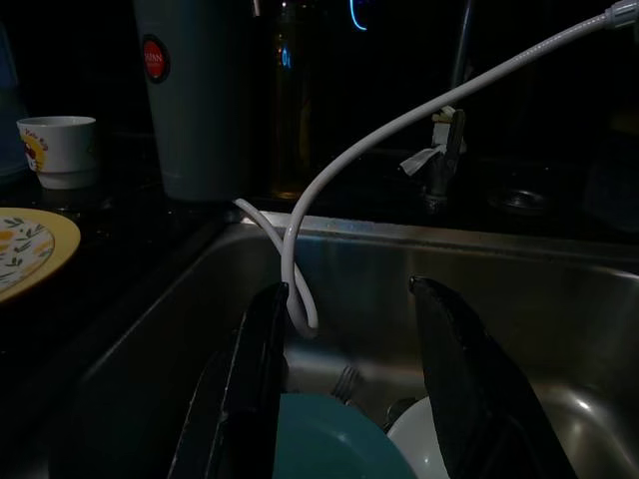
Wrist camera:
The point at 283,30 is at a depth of 0.433 metres.
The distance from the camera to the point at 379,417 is 0.477 metres.
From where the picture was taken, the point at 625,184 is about 0.447 metres away.
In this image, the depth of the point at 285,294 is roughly 0.096 metres.
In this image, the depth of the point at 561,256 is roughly 0.447 metres.
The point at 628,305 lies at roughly 0.419 metres from the camera.
